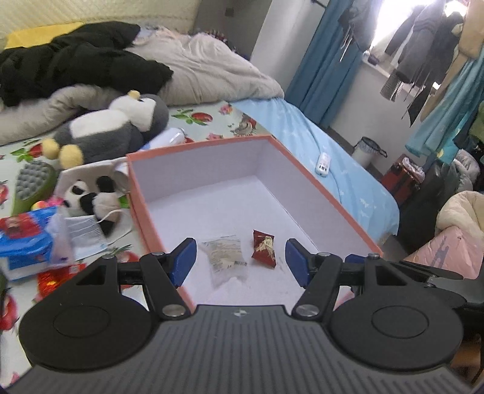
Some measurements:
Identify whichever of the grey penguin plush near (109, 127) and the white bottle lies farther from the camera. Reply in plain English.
Of the grey penguin plush near (109, 127) and the white bottle, the one with the larger depth is the white bottle.
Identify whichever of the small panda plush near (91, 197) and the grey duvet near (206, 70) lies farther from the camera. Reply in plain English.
Of the small panda plush near (91, 197) and the grey duvet, the one with the larger depth is the grey duvet.
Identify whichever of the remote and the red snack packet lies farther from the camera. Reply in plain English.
Of the remote and the red snack packet, the one with the larger depth is the remote.
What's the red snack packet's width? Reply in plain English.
The width of the red snack packet is 3.7 cm.
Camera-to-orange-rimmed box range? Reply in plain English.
The distance between the lens and the orange-rimmed box is 43.7 cm.
